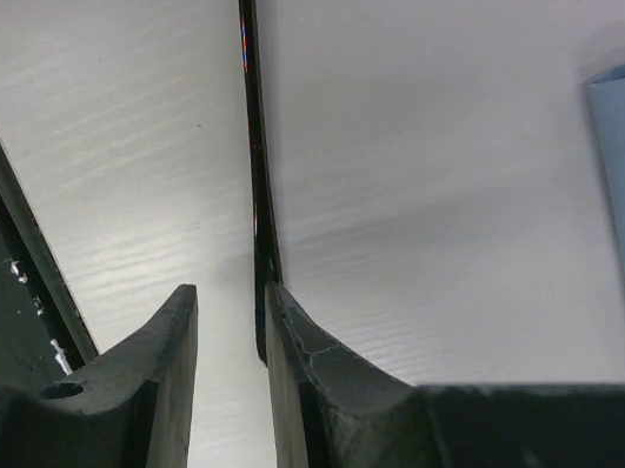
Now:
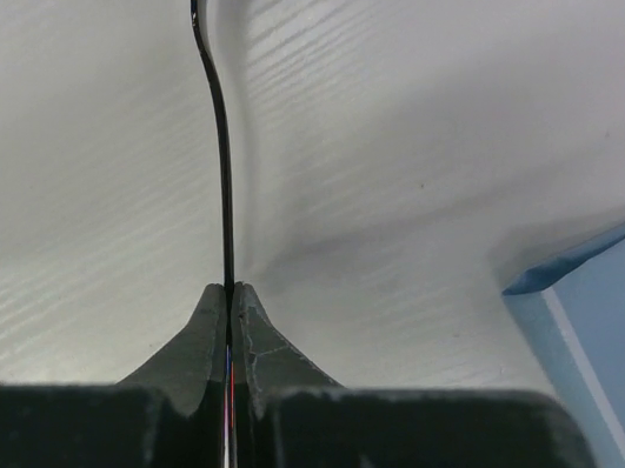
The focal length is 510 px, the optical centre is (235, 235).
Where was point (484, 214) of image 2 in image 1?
[584, 3]
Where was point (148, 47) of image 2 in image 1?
out of view
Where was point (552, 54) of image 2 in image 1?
out of view
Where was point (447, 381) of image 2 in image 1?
[505, 185]
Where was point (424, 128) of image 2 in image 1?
out of view
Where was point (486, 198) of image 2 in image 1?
out of view
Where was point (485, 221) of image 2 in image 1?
[583, 12]
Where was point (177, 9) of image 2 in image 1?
out of view
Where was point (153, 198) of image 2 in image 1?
out of view
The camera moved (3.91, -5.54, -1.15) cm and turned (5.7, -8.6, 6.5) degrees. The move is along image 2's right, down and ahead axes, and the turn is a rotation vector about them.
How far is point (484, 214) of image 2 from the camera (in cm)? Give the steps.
Same point in image 1: (584, 3)
Lens distortion: small
Without the rotation = (584, 3) rotated by (-5.7, 8.6, -6.5) degrees = (660, -6)
Disparity in y = -6 - 214 = -220 px
Pixels from centre = -6 - 235 = -241 px
Depth = (focal length * move down - pixels from centre * move ahead) / disparity = (510 * (-5.54) - (-241) * (-1.15)) / (-220) = (-2825.4 - 277.15) / (-220) = -3102.55 / (-220) = 14.1 cm
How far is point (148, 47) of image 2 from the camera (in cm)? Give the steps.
Same point in image 1: out of view, so can't triangulate
Estimated depth: about 14.7 cm
